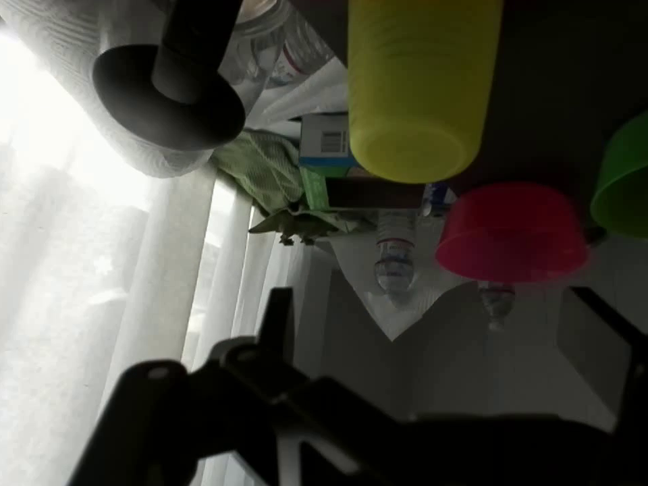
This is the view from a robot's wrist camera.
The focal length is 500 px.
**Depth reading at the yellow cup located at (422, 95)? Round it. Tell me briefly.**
It's about 8 in away.

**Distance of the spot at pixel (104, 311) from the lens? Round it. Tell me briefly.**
Roughly 27 in.

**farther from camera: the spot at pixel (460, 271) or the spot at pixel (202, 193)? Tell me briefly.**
The spot at pixel (202, 193) lies farther out.

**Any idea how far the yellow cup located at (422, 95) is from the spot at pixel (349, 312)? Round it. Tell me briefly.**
My estimate is 44 in.

